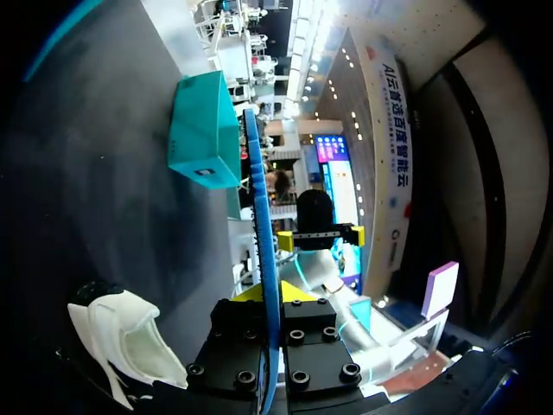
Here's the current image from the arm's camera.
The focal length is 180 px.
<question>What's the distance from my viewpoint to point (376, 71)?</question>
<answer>396 centimetres</answer>
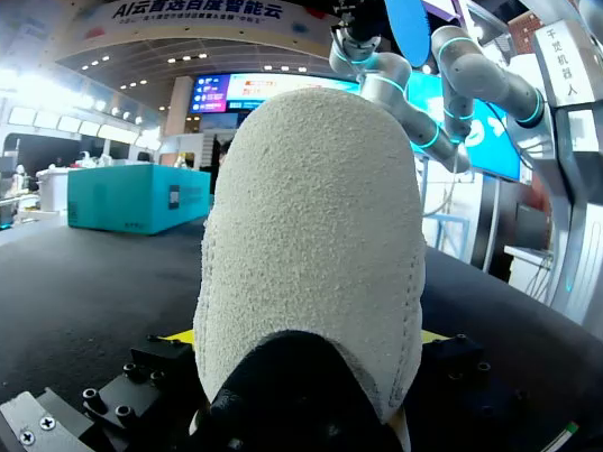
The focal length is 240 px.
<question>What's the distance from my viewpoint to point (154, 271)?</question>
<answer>24 centimetres</answer>
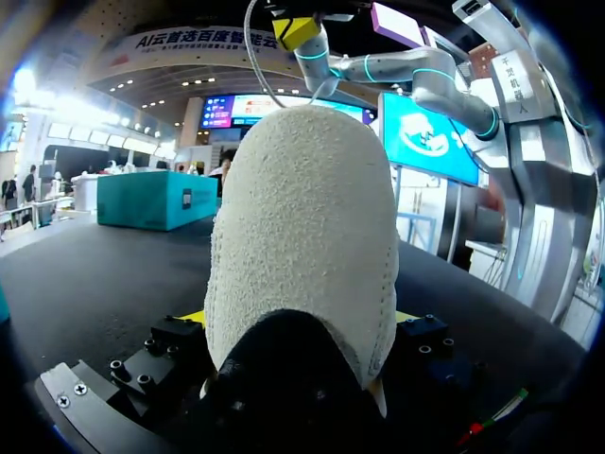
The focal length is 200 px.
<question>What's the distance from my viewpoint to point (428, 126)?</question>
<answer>130 centimetres</answer>
